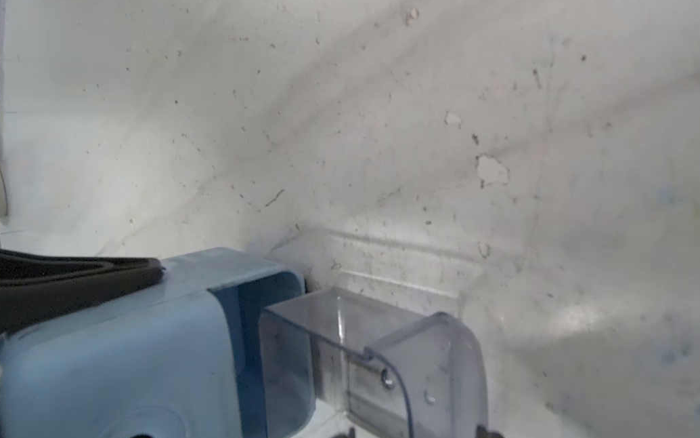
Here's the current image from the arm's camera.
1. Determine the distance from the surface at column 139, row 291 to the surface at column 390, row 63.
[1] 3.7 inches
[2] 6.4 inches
[1]
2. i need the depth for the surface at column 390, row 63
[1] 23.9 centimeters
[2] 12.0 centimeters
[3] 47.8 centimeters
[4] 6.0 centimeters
[2]
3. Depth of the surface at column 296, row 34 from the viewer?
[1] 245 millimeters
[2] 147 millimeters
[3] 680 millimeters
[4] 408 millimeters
[2]
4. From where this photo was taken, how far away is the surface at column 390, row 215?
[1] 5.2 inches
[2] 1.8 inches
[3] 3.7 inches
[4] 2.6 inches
[1]
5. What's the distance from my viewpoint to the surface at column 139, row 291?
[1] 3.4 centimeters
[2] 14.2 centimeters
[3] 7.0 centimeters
[2]
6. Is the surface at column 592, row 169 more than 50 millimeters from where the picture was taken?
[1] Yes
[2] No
[1]
